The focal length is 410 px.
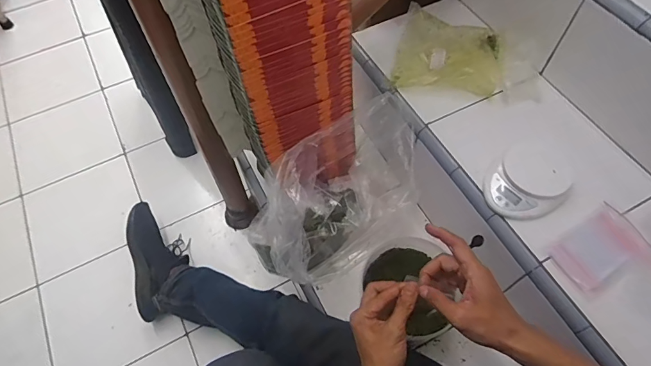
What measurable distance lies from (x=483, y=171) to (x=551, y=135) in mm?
129

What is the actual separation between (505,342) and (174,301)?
73.0 cm

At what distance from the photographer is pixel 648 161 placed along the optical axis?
2.116 ft

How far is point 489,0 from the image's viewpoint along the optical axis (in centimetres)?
83.1

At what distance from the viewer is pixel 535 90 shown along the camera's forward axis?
0.760 metres

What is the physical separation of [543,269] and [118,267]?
3.221 feet

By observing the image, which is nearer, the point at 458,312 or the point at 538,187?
the point at 458,312

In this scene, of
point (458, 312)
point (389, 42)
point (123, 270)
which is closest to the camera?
point (458, 312)

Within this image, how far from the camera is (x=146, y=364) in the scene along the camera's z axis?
97.8 cm

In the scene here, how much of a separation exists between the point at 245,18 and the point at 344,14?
0.143 meters

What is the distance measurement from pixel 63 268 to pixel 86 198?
211mm

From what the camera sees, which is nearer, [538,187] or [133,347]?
[538,187]

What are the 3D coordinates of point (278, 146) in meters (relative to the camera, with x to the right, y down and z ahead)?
(-0.080, -0.063, 0.693)

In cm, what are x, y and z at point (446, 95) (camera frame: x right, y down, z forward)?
(22.1, -15.8, 73.4)

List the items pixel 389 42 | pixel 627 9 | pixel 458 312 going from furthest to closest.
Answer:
pixel 389 42 > pixel 627 9 > pixel 458 312

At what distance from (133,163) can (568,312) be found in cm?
115.9

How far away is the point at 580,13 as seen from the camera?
65.7cm

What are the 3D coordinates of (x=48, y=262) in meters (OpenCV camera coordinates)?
(-0.732, 0.211, 1.088)

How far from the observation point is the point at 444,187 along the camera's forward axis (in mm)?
709

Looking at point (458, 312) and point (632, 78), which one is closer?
point (458, 312)

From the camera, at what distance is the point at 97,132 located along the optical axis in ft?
5.621

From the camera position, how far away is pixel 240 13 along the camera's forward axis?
48.6cm

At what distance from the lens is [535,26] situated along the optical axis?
2.479 feet
